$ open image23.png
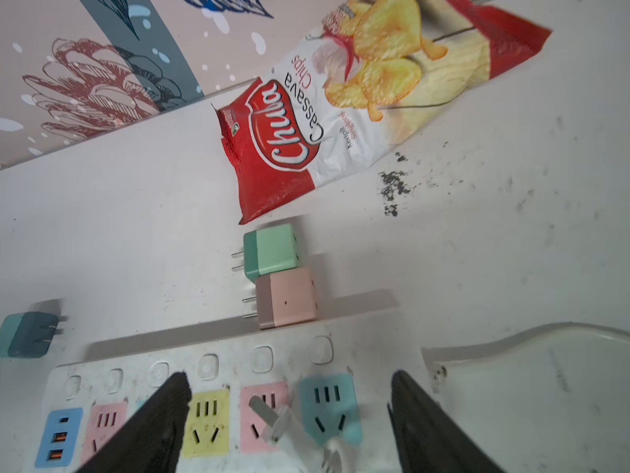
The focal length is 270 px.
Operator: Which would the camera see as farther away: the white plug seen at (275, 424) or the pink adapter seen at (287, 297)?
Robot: The pink adapter.
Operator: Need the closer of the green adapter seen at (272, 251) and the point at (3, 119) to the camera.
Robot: The green adapter seen at (272, 251).
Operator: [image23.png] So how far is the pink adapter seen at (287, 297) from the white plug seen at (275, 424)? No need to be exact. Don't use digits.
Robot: Eight centimetres.
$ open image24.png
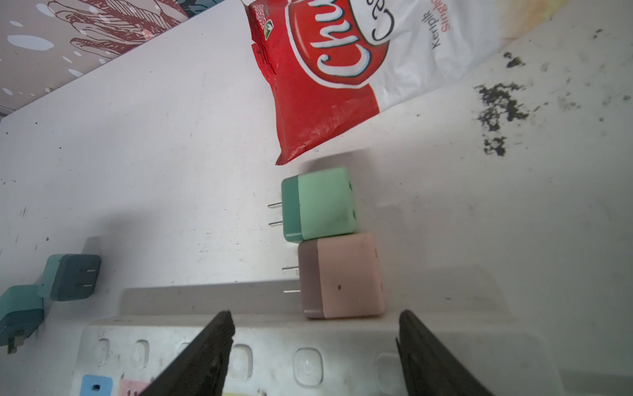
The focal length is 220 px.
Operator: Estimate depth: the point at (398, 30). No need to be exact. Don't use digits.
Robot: Fourteen centimetres.
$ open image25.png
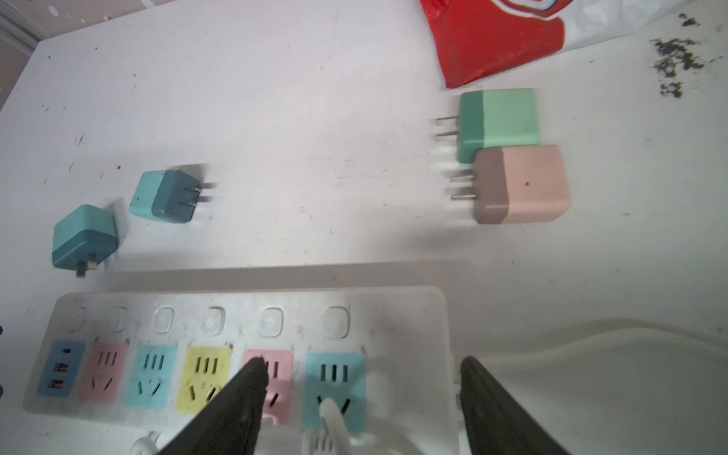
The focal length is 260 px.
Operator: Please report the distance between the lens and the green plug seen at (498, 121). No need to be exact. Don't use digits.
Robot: Sixteen centimetres.
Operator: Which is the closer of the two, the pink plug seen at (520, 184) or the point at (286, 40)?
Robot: The pink plug seen at (520, 184).
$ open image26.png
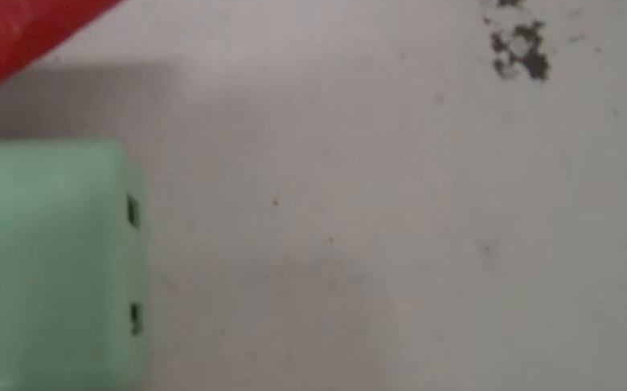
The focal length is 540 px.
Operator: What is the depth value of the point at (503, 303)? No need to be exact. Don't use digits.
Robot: Eleven centimetres.
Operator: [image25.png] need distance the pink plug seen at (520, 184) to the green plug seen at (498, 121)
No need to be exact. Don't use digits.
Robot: Four centimetres.
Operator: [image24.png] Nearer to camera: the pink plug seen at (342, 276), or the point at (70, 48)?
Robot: The pink plug seen at (342, 276).
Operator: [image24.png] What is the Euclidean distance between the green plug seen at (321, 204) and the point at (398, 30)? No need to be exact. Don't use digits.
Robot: Twelve centimetres.
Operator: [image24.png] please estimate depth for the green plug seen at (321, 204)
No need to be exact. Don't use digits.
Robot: Fourteen centimetres.
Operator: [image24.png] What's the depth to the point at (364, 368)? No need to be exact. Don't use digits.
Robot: Eleven centimetres.
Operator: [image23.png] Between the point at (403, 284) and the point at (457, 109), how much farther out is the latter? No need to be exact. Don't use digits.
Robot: Six centimetres.
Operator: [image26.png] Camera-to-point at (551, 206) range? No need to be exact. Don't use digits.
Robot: Twelve centimetres.
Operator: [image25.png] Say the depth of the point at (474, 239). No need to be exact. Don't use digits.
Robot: Seventeen centimetres.
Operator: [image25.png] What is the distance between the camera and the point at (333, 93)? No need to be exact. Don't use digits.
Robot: Twenty-four centimetres.
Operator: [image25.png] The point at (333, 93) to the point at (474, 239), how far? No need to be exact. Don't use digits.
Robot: Seventeen centimetres.
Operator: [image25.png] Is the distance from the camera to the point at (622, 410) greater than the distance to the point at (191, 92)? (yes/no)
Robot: No.
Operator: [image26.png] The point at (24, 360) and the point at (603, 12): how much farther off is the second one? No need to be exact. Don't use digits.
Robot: Five centimetres.
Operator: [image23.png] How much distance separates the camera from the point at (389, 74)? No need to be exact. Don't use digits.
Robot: Twenty-three centimetres.
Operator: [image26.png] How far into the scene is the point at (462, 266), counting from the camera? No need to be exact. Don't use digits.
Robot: Eleven centimetres.
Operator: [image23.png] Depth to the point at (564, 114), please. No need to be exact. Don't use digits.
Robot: Twenty-five centimetres.
